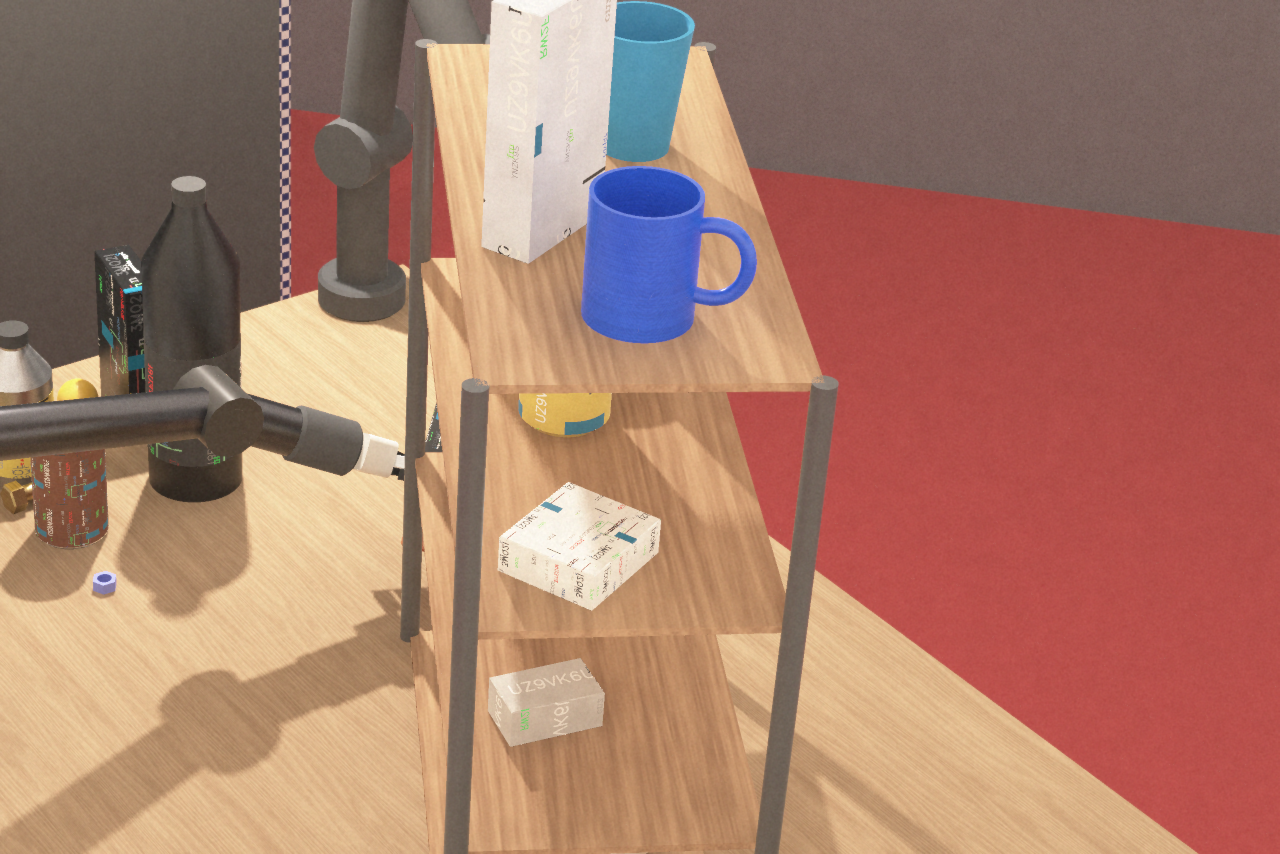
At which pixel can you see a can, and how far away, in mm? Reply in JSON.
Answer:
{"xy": [70, 498], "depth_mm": 2353}

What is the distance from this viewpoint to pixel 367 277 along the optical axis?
275.8 cm

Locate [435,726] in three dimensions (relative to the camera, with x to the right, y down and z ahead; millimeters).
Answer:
(-171, 250, 2199)

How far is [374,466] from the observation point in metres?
2.271

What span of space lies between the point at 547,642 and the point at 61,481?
0.573m

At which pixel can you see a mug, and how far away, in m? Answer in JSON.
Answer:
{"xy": [651, 255], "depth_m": 1.618}

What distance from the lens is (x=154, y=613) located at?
231.5cm

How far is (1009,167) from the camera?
4922 millimetres

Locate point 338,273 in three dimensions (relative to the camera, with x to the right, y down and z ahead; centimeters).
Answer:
(-31.7, -16.1, 277.0)

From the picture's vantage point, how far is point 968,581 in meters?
3.890

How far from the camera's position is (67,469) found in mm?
2336

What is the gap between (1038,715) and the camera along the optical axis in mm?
3630

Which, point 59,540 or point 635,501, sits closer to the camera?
point 635,501

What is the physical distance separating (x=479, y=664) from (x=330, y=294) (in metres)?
0.872

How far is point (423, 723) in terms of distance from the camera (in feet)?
7.223

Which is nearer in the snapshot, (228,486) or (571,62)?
(571,62)

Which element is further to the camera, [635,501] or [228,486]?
[228,486]

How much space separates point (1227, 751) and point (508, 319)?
2.180 metres

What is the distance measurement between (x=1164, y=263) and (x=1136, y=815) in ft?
8.984
